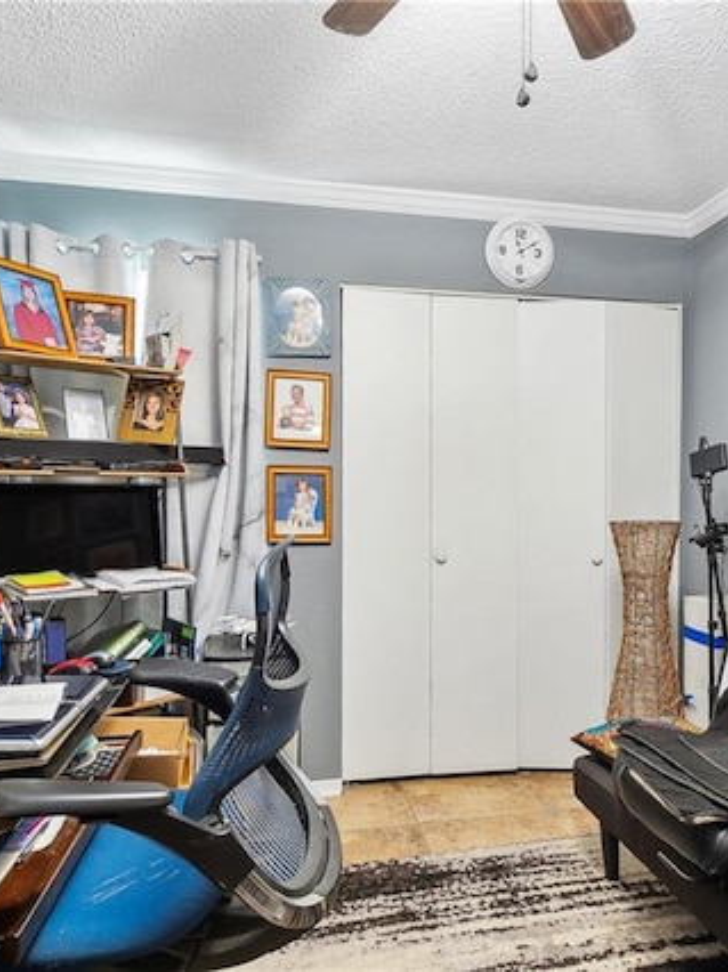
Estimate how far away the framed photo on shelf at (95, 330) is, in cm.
253.9
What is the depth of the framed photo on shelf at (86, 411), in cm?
256.1
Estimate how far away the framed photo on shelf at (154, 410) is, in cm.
258.6
